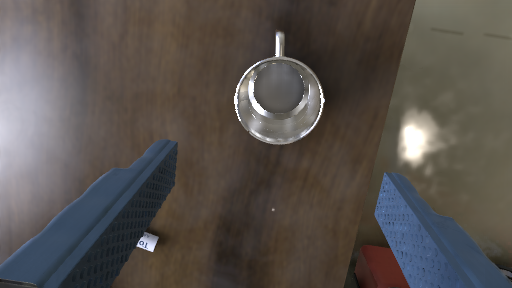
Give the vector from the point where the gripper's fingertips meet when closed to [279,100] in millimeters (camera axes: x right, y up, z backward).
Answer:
(8, 53, -130)

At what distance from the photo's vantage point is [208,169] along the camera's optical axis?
14.18 inches

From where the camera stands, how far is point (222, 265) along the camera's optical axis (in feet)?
1.274

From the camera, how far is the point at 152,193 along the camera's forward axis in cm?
16.7

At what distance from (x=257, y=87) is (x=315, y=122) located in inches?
2.79

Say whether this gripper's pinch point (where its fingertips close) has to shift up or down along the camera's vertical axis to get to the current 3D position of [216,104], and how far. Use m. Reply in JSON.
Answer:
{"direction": "up", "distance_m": 0.050}

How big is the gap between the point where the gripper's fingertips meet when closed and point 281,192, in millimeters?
159

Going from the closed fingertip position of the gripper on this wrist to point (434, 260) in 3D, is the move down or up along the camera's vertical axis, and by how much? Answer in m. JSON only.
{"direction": "down", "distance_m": 0.021}

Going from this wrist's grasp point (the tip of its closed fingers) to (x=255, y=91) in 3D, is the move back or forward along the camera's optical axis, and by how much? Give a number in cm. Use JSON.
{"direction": "forward", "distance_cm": 12.9}

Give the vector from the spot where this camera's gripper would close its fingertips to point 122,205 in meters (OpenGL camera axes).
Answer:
(-0.054, -0.003, 0.074)

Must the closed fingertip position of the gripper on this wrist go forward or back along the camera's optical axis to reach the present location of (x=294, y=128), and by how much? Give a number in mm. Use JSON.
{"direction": "forward", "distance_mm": 100}

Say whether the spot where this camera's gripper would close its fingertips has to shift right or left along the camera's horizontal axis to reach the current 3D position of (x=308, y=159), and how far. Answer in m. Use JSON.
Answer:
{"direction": "right", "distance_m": 0.034}

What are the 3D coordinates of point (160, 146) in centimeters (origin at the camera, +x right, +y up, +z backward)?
(-4.4, -0.1, -19.1)

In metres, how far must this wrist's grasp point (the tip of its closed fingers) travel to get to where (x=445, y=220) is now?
0.081

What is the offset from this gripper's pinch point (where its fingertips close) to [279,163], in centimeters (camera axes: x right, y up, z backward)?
(0.9, 0.1, -14.8)

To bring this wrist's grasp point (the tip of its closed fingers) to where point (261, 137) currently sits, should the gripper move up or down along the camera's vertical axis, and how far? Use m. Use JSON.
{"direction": "up", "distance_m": 0.022}

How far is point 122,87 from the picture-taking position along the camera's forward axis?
342mm

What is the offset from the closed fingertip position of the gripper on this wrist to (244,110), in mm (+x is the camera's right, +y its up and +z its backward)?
(-19, 42, -94)

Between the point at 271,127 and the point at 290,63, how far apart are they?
0.177ft

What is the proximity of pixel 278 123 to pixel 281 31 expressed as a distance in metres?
0.077
